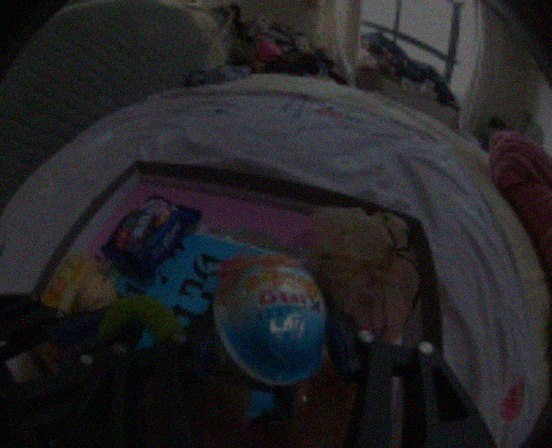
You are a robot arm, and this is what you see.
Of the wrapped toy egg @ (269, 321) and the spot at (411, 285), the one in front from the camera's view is the wrapped toy egg @ (269, 321).
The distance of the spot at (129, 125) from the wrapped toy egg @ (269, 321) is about 51.6 centimeters.
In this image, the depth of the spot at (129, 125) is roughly 34.2 centimeters.
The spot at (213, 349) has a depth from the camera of 7.8 centimeters.
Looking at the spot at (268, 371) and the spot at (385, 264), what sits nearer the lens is the spot at (268, 371).
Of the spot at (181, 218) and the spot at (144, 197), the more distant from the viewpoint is the spot at (144, 197).
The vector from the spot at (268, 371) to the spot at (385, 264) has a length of 9.0 centimeters.
